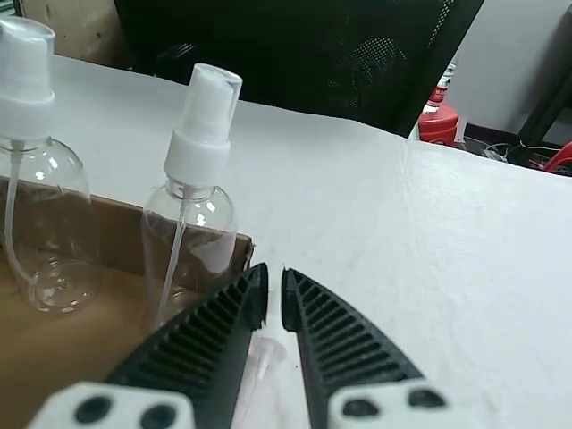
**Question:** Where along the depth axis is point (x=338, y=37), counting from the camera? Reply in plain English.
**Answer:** Looking through the camera, point (x=338, y=37) is about 0.493 m away.

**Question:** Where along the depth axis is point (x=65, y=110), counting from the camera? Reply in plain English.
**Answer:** Looking through the camera, point (x=65, y=110) is about 0.370 m away.

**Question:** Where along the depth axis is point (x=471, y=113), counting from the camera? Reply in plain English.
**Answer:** Looking through the camera, point (x=471, y=113) is about 1.954 m away.

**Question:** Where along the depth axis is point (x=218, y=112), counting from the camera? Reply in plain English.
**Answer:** Looking through the camera, point (x=218, y=112) is about 0.137 m away.

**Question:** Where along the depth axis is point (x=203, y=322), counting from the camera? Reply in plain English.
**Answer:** Looking through the camera, point (x=203, y=322) is about 0.104 m away.

